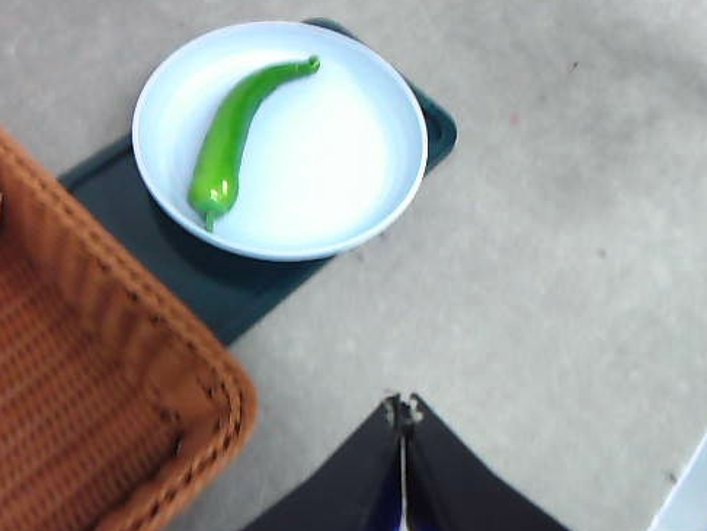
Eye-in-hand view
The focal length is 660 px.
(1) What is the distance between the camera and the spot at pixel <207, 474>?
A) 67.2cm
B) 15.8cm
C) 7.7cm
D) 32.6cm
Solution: D
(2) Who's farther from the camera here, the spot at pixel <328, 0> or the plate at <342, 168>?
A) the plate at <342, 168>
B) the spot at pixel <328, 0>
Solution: B
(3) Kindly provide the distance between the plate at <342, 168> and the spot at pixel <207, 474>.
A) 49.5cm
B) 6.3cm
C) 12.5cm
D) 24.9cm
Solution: D
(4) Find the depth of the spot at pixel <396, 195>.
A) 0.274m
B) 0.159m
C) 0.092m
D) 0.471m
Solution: D
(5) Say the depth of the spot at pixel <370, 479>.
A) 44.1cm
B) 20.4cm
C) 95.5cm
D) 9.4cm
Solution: D
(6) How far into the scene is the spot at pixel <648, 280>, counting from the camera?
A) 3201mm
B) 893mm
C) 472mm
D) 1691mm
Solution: C
